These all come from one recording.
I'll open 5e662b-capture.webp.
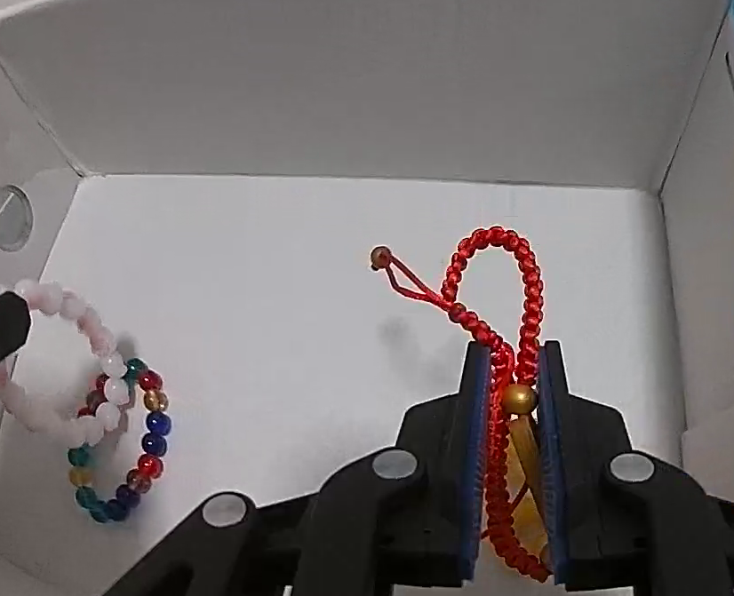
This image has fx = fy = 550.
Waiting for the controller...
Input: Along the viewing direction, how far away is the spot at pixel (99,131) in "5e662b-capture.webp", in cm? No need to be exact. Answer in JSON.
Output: {"value_cm": 26}
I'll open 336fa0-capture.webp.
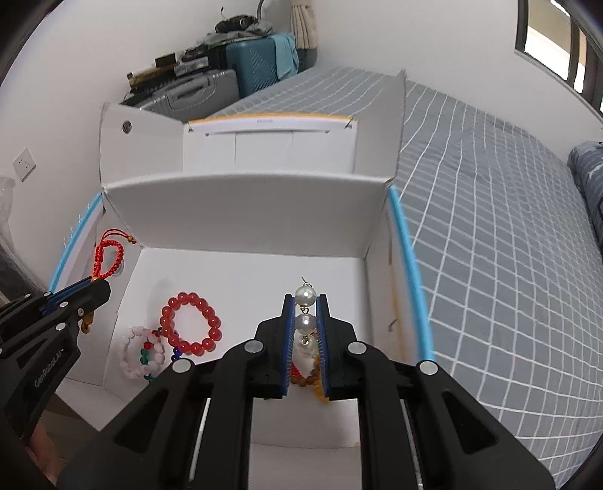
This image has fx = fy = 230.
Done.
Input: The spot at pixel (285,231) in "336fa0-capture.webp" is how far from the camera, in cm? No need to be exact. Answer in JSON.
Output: {"value_cm": 26}
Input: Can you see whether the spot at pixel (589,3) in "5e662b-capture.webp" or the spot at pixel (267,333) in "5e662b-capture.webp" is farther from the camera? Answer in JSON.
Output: {"value": "spot at pixel (267,333) in \"5e662b-capture.webp\""}
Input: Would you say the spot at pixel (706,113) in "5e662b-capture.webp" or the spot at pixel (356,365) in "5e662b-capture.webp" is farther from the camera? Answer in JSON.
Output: {"value": "spot at pixel (356,365) in \"5e662b-capture.webp\""}
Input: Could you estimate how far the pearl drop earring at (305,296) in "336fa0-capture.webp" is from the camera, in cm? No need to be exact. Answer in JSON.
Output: {"value_cm": 12}
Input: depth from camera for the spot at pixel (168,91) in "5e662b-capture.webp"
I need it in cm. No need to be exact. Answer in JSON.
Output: {"value_cm": 23}
